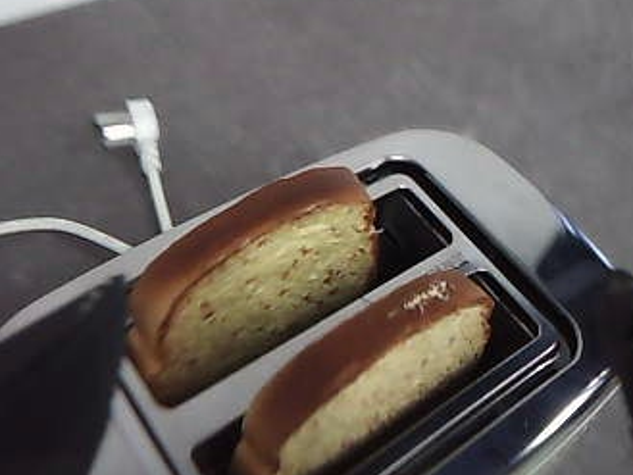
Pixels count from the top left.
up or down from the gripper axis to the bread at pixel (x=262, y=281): down
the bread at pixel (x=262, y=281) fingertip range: 20 centimetres
